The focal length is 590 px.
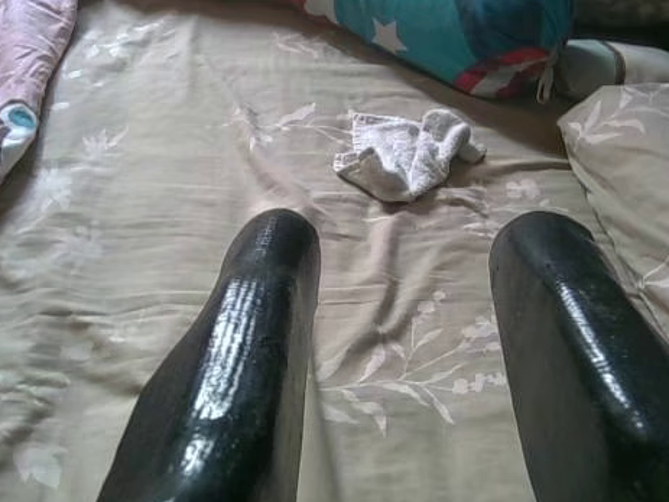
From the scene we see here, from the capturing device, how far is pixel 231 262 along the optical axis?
85 mm

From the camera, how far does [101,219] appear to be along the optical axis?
59.7cm

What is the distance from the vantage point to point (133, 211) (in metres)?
0.610

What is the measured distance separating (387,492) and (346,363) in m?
0.112

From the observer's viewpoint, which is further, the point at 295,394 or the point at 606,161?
the point at 606,161

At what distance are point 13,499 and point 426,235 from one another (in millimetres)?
425

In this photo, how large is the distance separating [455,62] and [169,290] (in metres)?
0.485

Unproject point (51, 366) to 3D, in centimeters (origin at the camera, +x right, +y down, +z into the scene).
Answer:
(-22.3, 9.1, 47.3)

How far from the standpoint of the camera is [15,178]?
623 millimetres

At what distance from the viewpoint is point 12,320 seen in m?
0.503

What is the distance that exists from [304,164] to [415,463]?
37.6 centimetres

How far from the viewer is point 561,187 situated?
0.694 metres

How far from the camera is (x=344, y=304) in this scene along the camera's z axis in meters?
0.543

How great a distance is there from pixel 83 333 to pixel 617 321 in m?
0.499

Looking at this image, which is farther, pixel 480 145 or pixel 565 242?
pixel 480 145

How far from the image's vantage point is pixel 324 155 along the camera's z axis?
27.85 inches

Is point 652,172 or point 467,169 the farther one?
point 467,169

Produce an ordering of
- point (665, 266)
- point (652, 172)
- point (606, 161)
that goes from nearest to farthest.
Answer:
point (665, 266) < point (652, 172) < point (606, 161)

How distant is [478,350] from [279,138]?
1.194 feet

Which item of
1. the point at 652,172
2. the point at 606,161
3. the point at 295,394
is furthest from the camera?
the point at 606,161

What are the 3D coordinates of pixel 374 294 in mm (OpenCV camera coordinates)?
(39, 41, 556)

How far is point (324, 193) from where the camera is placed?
65.9 centimetres

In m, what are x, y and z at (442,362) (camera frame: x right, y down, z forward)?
(0.095, 0.097, 0.510)
